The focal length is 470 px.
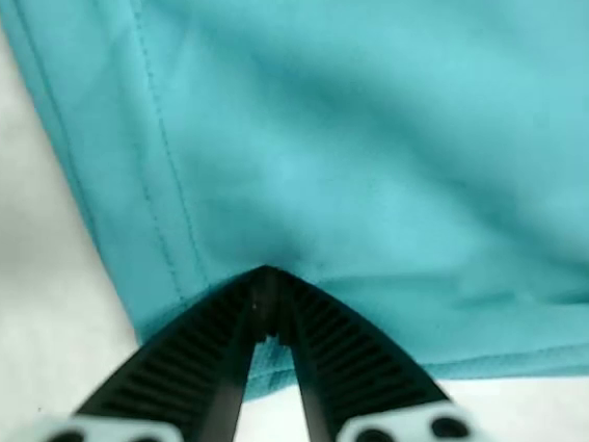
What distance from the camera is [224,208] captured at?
0.373 ft

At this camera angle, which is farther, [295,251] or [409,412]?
[295,251]

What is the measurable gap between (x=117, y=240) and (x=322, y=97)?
6.0cm

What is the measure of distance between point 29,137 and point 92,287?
0.129ft

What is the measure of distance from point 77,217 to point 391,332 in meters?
0.084

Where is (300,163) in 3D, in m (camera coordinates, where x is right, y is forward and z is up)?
(0.002, 0.112, 0.014)

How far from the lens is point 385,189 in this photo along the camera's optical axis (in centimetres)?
11.6

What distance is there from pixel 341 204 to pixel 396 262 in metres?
0.022

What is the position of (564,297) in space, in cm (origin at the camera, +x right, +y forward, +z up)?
(7.3, 12.7, -2.1)

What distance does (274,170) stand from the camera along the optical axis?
0.367 feet

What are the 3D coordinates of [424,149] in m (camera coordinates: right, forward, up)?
(0.031, 0.113, 0.017)

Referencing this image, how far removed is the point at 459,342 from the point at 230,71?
0.091 metres

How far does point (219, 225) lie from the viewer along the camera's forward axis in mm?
115

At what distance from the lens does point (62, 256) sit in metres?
0.116

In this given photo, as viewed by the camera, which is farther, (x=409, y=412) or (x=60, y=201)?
(x=60, y=201)

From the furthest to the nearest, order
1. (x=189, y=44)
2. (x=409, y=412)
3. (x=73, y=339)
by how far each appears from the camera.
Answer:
(x=73, y=339), (x=189, y=44), (x=409, y=412)

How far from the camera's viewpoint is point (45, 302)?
0.400 ft

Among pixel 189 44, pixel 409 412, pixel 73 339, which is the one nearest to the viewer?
pixel 409 412

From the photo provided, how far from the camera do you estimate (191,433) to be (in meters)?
0.080

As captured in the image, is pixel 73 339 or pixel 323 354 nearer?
pixel 323 354

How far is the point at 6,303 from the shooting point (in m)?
0.122

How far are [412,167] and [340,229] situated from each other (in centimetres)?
2.3

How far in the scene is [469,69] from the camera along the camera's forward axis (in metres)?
0.106
